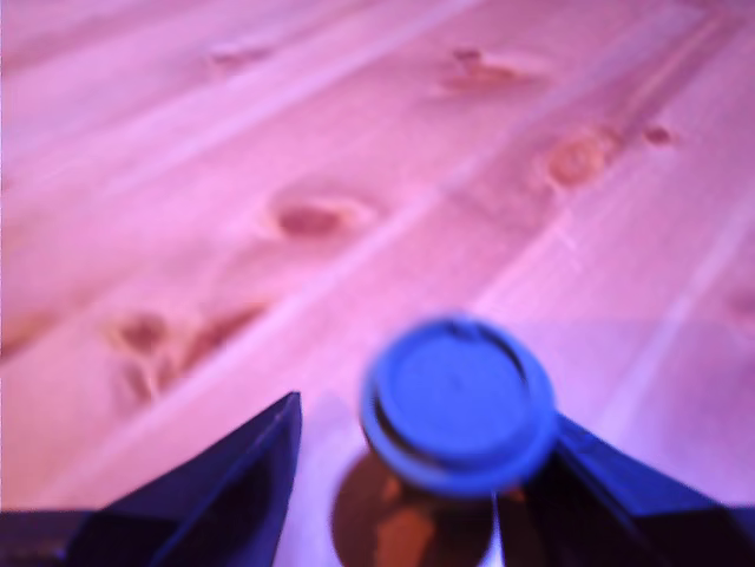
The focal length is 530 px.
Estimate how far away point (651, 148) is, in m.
0.22
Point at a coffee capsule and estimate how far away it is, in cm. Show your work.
Pixel: (459, 403)
Endpoints: (393, 342), (528, 478)
Apparent size = √((528 − 393)² + (478 − 342)²) = 192 px
True size ≈ 3.4 cm
Depth = focal length × true size / apparent size = 530 × 3.4 / 192 = 9.4 cm
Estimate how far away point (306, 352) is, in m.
0.15
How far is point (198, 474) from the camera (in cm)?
8.9
